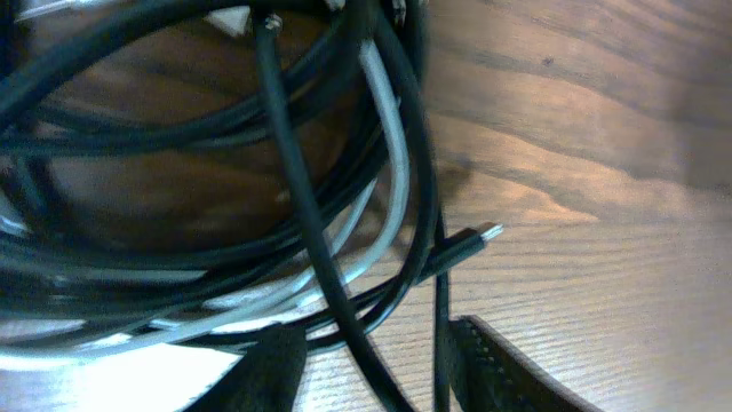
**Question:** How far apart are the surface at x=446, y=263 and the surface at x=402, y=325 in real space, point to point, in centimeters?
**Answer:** About 3.1 cm

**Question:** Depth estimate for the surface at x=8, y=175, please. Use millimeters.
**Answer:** About 80 mm

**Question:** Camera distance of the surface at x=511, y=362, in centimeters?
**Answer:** About 6.9 cm

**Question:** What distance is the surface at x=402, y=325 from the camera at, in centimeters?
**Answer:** About 13.4 cm

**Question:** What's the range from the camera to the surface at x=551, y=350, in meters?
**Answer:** About 0.173 m

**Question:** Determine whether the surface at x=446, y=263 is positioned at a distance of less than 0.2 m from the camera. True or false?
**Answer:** True

